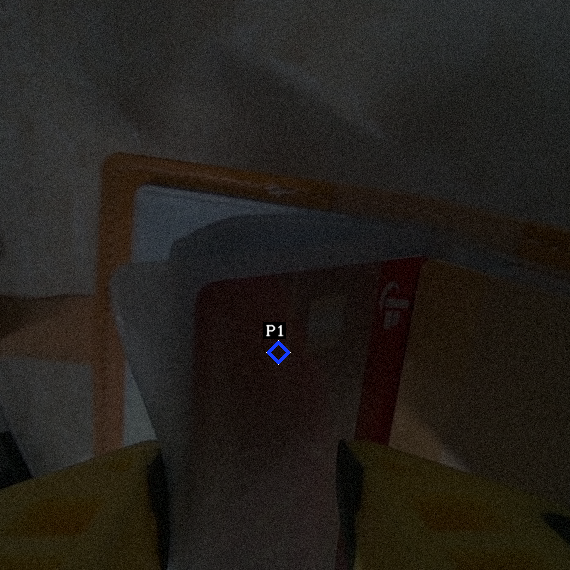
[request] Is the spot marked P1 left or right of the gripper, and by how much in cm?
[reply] 0.4 cm to the right
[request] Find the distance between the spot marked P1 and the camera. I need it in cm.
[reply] roughly 8.3 cm
